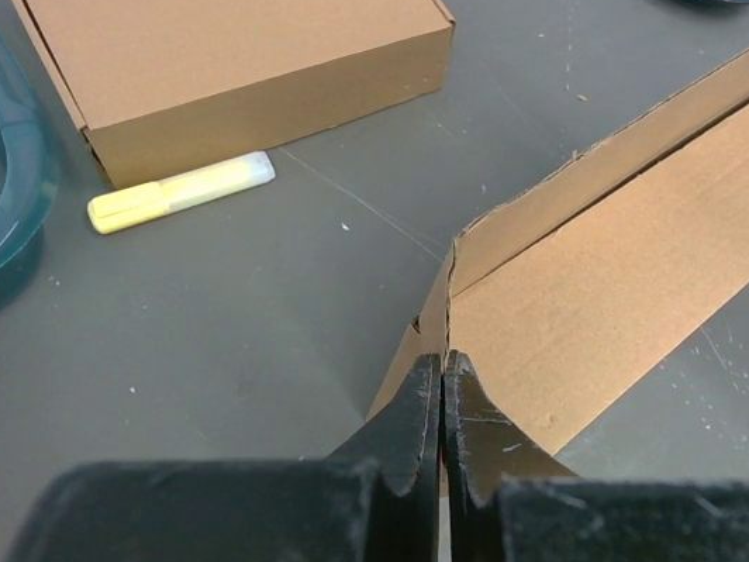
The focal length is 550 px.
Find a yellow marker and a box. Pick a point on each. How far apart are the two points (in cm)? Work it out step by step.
Yellow marker: at (144, 203), depth ≈ 34.8 cm
Box: at (187, 64), depth ≈ 34.0 cm
Offset in the image plane ≈ 9.1 cm
Depth offset = 34.8 − 34.0 = 0.8 cm
Straight-line distance = √(offset in the image plane² + depth offset²) = √(9.1² + 0.8²) = 9.1 cm
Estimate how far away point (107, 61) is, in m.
0.328
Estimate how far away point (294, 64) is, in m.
0.358
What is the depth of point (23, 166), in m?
0.272
